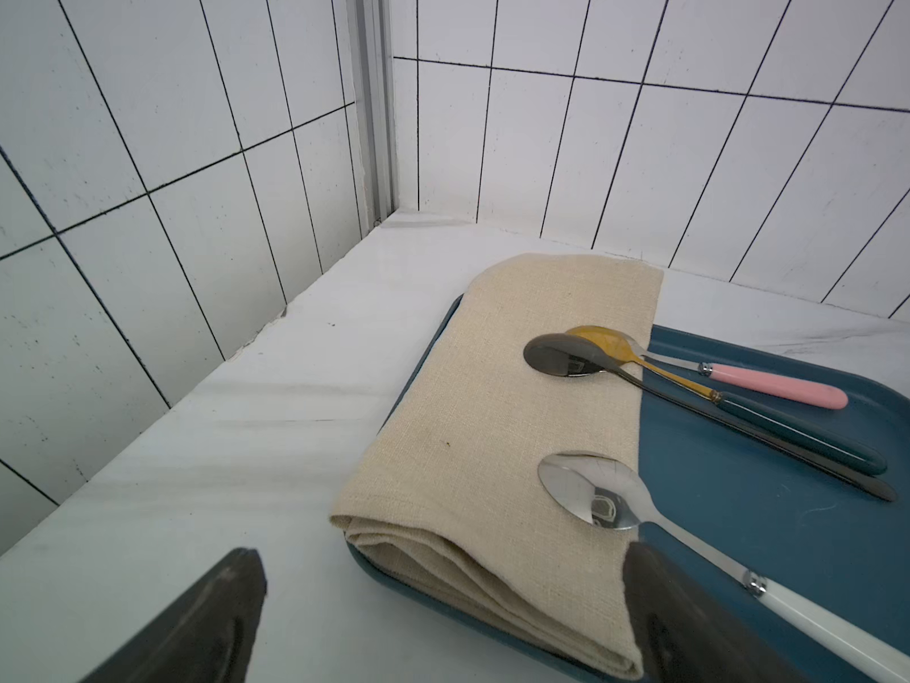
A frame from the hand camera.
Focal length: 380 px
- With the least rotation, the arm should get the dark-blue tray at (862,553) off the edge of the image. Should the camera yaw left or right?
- left
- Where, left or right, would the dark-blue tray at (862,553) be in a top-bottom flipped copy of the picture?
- right
